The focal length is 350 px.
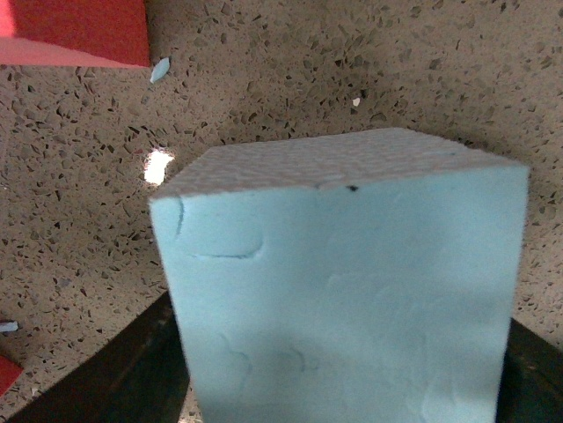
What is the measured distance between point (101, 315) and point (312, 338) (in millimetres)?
97

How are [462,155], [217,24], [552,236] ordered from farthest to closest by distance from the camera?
1. [552,236]
2. [217,24]
3. [462,155]

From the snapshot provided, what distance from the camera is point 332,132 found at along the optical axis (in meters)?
0.110

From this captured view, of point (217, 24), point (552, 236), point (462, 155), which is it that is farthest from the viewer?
point (552, 236)

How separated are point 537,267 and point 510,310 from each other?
0.088 m

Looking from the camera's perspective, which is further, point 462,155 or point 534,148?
point 534,148

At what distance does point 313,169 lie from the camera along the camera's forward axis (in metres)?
0.065

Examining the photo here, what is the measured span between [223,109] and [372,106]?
1.80 inches

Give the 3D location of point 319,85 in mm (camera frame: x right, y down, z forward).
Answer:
(12, -39, 105)

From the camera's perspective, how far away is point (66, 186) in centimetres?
11.1

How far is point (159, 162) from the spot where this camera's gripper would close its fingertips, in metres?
0.061

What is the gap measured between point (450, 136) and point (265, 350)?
0.300ft

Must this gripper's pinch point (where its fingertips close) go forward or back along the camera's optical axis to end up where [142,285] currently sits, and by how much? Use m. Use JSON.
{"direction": "forward", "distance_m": 0.021}

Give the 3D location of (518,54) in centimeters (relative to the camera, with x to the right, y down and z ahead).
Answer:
(7.3, -5.0, 10.6)

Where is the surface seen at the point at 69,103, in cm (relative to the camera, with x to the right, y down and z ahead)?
(-6.3, -3.4, 10.3)

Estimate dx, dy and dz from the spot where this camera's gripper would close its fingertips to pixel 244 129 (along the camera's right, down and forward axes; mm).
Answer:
(-21, -45, 6)

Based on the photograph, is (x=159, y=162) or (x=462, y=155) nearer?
(x=462, y=155)

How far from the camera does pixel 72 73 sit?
0.101 meters

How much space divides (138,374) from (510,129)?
126 mm

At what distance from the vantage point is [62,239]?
11.6 centimetres

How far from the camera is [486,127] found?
0.369ft

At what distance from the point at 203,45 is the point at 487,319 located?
98 millimetres

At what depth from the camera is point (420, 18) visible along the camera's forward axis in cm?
10.1

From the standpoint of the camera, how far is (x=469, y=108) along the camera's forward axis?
0.362 ft

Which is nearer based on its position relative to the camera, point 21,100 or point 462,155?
point 462,155

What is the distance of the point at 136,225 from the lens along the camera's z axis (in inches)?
4.57

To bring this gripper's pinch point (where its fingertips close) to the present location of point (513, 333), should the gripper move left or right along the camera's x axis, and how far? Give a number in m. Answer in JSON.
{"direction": "right", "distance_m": 0.039}
